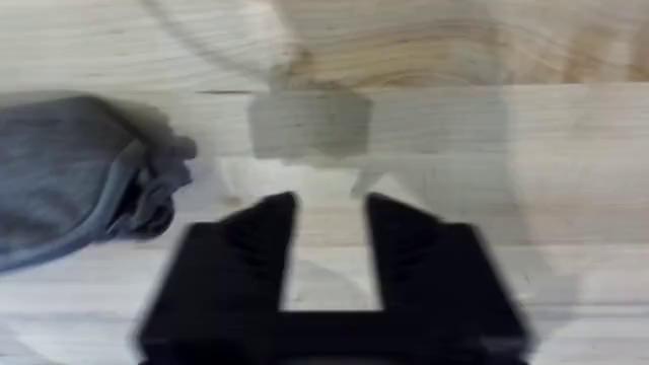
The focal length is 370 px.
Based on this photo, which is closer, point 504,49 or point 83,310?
point 504,49

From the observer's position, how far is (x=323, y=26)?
7.15 inches

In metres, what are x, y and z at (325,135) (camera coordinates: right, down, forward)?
(-0.002, -0.025, 0.224)

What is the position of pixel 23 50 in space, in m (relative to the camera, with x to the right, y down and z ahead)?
(-0.157, -0.065, 0.191)

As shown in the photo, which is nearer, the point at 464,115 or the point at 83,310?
the point at 464,115

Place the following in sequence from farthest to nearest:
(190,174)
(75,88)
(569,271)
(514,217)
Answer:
(569,271), (514,217), (190,174), (75,88)

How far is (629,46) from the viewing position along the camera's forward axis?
0.186 metres

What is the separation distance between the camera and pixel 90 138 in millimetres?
188

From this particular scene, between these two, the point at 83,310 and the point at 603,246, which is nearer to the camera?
the point at 603,246

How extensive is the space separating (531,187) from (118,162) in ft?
0.824

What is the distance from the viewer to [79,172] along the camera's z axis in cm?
17.8

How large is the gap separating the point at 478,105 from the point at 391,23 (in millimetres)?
70

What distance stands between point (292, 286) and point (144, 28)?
0.231 metres

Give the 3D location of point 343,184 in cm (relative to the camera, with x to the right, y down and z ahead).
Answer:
(1.0, 0.5, 25.0)

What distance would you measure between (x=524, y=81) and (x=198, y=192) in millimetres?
213

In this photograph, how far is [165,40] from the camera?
187mm

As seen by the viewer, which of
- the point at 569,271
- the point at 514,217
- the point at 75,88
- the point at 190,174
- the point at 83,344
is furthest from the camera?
the point at 83,344

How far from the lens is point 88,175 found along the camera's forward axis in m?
0.179

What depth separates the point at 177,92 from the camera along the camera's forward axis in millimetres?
207

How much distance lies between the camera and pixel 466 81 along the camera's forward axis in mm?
200

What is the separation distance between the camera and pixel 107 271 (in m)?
0.318

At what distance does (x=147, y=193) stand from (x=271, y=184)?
7.5cm

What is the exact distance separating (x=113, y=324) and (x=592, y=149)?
1.448ft
